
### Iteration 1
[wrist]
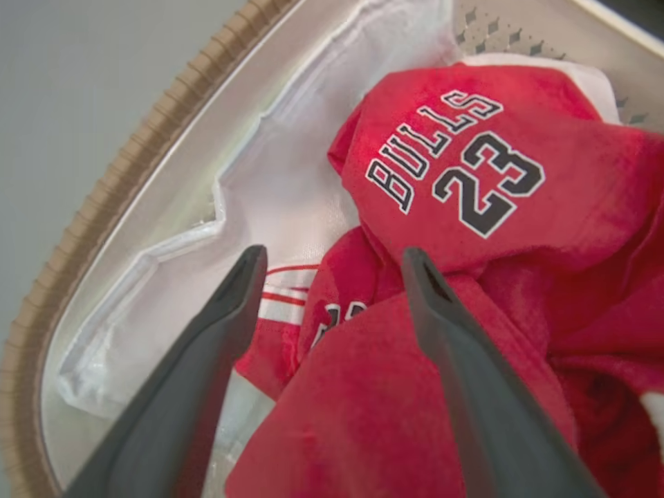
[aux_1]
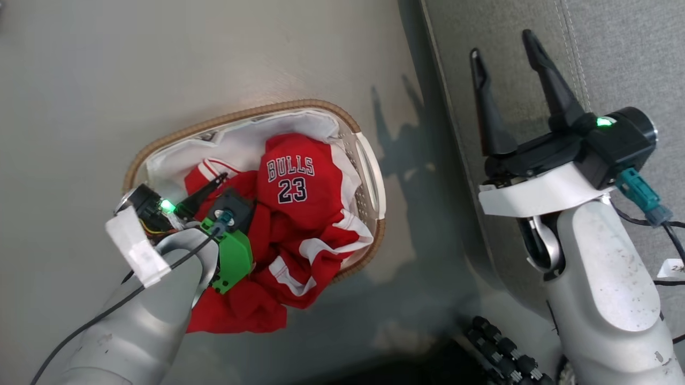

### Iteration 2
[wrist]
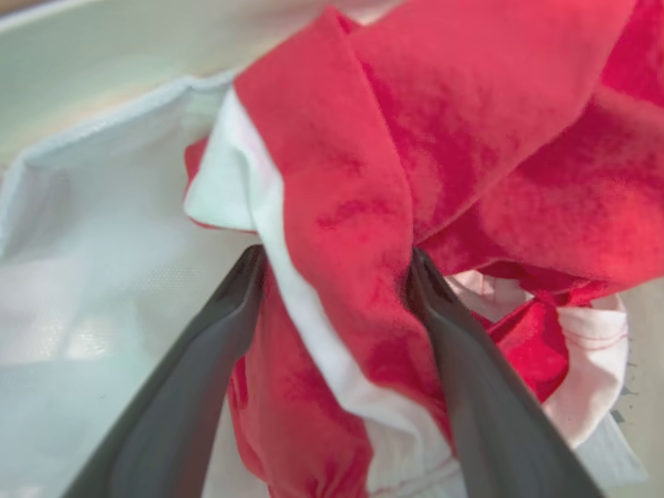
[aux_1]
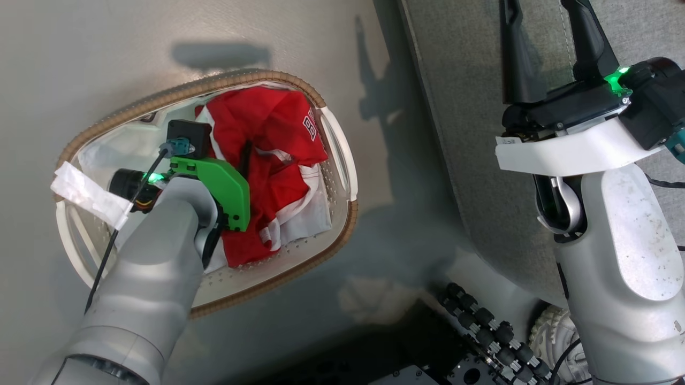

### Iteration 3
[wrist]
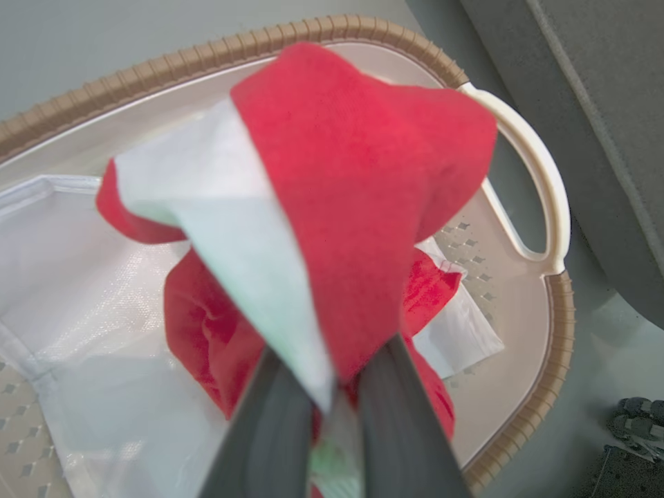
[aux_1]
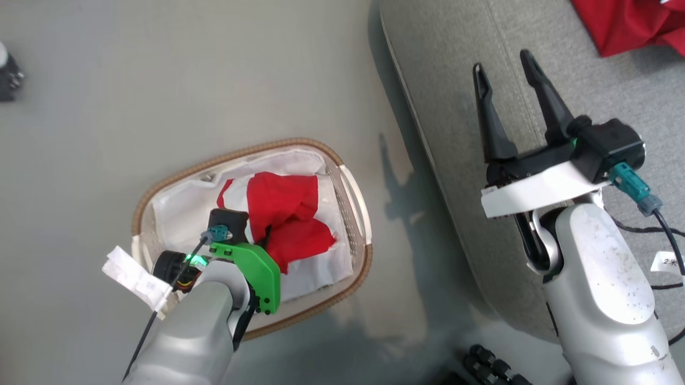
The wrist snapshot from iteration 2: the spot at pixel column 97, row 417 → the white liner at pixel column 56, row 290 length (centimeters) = 5.3
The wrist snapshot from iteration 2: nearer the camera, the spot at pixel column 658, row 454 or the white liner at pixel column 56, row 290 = white liner at pixel column 56, row 290
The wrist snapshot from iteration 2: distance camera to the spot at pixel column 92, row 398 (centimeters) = 12.2
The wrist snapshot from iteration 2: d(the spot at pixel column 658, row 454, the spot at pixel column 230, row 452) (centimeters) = 17.4
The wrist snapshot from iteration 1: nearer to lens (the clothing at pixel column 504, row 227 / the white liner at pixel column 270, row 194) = clothing
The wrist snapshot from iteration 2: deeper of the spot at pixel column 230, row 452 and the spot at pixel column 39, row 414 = spot at pixel column 230, row 452
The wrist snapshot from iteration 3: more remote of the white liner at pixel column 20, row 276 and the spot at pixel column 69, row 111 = white liner at pixel column 20, row 276
